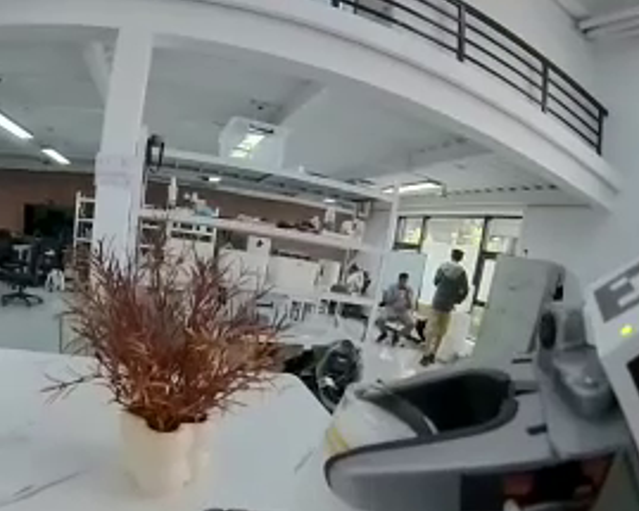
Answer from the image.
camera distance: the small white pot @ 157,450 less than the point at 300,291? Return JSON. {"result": true}
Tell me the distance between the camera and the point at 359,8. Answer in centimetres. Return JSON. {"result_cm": 257}
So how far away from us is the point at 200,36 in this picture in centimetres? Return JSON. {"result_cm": 212}
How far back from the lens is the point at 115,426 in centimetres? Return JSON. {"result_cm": 38}
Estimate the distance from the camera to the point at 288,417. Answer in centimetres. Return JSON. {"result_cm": 54}
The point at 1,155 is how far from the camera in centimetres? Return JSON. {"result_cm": 355}
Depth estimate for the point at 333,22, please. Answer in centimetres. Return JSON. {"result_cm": 241}
